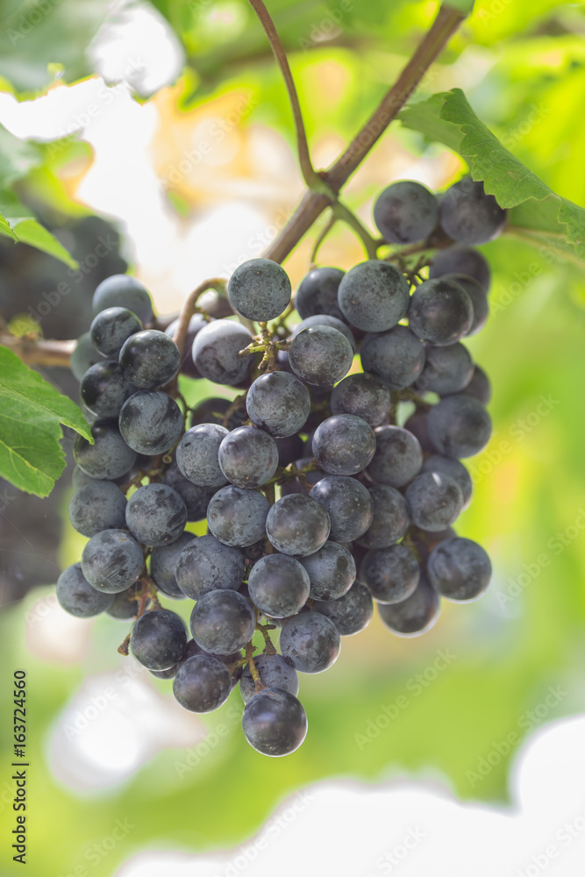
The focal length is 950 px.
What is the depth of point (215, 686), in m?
0.233
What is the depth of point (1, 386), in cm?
25.6
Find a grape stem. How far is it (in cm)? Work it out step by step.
Position in the image: (192, 309)
Edges: (174, 342), (214, 277)
Size in the image = sqrt((214 - 174)**2 + (342 - 277)**2) = 76 px
True size ~ 2.2 cm
Depth = focal length * true size / size in the image = 950 * 2.2 / 76 = 27.5 cm
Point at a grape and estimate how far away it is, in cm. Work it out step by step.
Position in the image: (374, 295)
Edges: (357, 327), (389, 264)
Size in the image = sqrt((389 - 357)**2 + (327 - 264)**2) = 71 px
True size ~ 1.9 cm
Depth = focal length * true size / size in the image = 950 * 1.9 / 71 = 25.4 cm
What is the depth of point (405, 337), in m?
0.267
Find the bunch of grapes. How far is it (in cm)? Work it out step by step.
Position in the image: (285, 460)
Edges: (149, 666), (469, 180)
Size in the image = sqrt((469 - 149)**2 + (666 - 180)**2) = 582 px
True size ~ 15.8 cm
Depth = focal length * true size / size in the image = 950 * 15.8 / 582 = 25.8 cm
